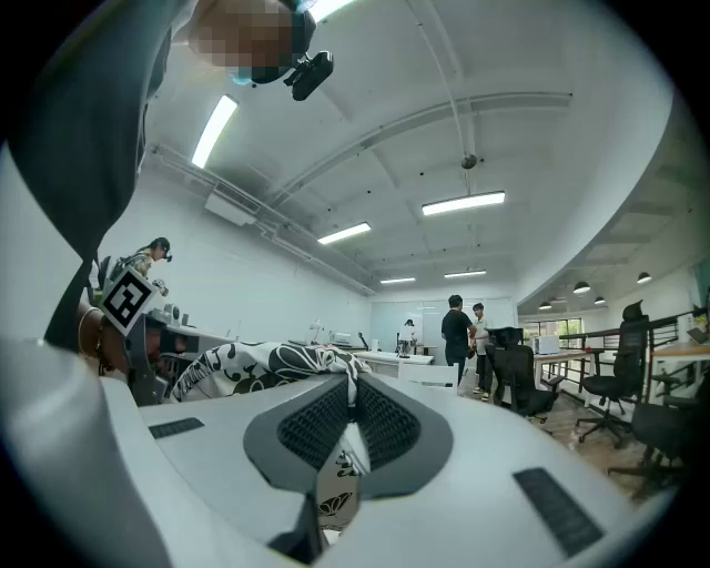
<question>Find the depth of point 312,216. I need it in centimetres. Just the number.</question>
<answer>396.0</answer>
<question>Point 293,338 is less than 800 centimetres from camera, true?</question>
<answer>Yes</answer>
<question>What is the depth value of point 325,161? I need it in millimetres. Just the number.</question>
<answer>2100</answer>
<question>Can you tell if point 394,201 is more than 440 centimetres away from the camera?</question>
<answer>No</answer>
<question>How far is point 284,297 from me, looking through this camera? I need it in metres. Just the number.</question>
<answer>4.119</answer>
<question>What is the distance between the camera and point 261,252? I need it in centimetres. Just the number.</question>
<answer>368.1</answer>
